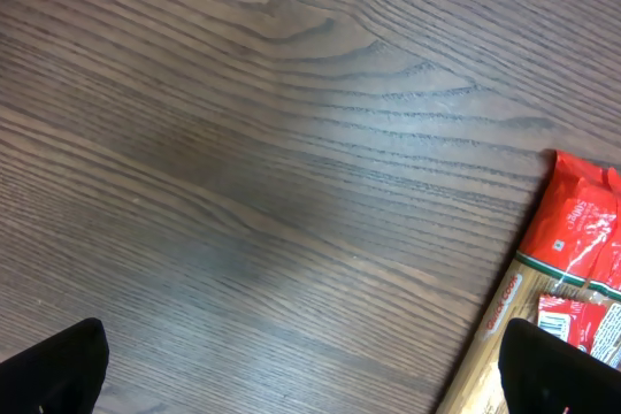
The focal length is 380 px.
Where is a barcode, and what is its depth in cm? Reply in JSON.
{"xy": [553, 322], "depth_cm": 21.4}
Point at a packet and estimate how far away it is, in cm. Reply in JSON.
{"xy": [589, 259], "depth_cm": 21.0}
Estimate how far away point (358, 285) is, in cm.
25.0
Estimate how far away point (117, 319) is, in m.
0.257
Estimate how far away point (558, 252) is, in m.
0.215
